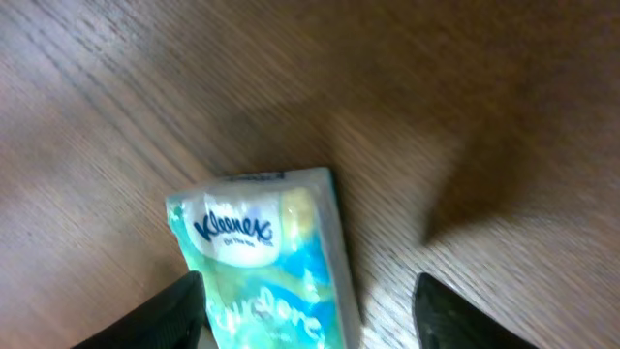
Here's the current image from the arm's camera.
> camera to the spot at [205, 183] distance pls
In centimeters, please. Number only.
13.1
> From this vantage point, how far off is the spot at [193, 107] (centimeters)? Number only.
12.2
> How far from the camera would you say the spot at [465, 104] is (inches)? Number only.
3.6
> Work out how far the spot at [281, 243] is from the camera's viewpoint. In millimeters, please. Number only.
92
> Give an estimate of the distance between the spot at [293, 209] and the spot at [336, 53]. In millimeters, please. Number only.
50
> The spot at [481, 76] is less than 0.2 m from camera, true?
Yes.
